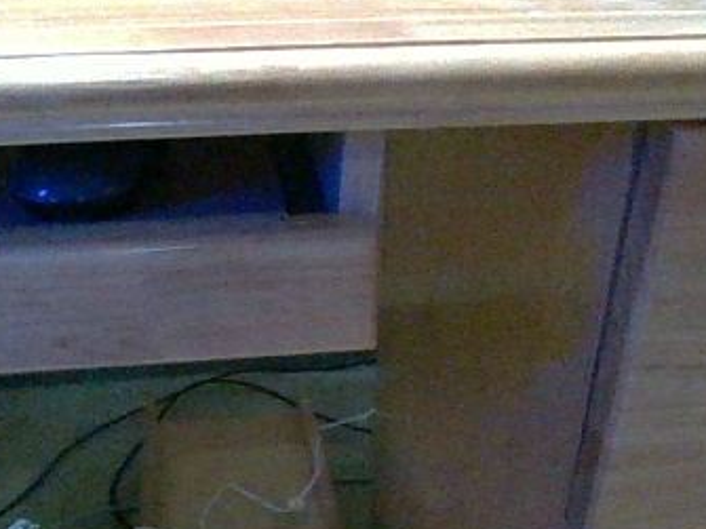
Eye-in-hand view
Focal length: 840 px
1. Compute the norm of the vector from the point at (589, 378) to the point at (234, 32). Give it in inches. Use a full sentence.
Between the point at (589, 378) and the point at (234, 32), the distance is 8.3in.
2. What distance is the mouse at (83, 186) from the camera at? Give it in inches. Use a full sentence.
The distance between the lens and the mouse at (83, 186) is 11.7in.
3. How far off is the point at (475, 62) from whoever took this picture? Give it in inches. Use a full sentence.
The range from the camera to the point at (475, 62) is 11.1in.
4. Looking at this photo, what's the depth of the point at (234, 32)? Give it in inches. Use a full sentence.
The point at (234, 32) has a depth from the camera of 11.8in.
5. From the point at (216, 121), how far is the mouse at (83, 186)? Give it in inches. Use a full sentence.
Measured point to point, the point at (216, 121) and the mouse at (83, 186) are 2.3in apart.
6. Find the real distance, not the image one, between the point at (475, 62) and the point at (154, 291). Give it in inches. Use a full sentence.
The point at (475, 62) and the point at (154, 291) sit about 5.2in from each other.
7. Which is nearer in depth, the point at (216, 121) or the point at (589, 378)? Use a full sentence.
Looking at the point at (216, 121) and the point at (589, 378), the camera sits closer to the point at (216, 121).
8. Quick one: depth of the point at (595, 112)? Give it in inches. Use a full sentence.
Seen from the camera, the point at (595, 112) lies at a depth of 11.6in.
